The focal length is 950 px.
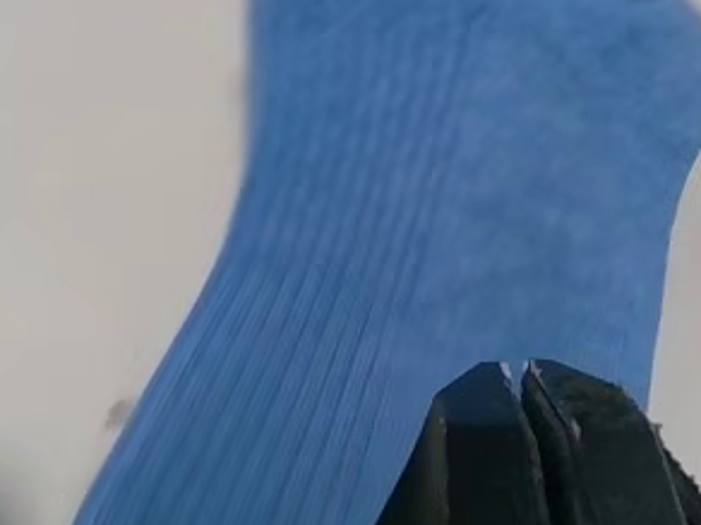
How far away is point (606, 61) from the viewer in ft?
0.55

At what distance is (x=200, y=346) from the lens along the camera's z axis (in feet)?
0.48

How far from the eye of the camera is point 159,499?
132mm

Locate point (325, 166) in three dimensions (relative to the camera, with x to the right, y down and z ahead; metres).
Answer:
(-0.004, -0.016, 0.160)

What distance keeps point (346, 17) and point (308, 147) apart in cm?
2.5

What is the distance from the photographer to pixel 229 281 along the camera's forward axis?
15.4 centimetres

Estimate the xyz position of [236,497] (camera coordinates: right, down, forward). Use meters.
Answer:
(-0.015, 0.032, 0.129)

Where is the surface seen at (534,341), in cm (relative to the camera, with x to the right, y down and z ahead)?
(2.7, 1.2, 13.9)

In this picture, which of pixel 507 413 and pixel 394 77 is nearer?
pixel 507 413

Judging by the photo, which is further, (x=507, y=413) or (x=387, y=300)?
(x=387, y=300)

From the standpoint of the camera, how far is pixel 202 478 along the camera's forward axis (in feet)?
0.43

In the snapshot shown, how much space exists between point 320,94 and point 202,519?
0.08 metres

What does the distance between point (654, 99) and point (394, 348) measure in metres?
0.07

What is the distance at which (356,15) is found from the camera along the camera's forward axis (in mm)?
168

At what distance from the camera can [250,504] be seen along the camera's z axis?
12.8cm

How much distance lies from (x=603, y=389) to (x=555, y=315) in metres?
0.07

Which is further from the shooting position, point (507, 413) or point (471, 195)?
point (471, 195)

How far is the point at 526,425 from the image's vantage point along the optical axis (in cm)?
7.6

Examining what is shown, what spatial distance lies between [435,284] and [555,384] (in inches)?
2.60

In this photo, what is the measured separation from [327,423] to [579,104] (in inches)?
2.84

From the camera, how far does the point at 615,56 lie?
0.551 feet
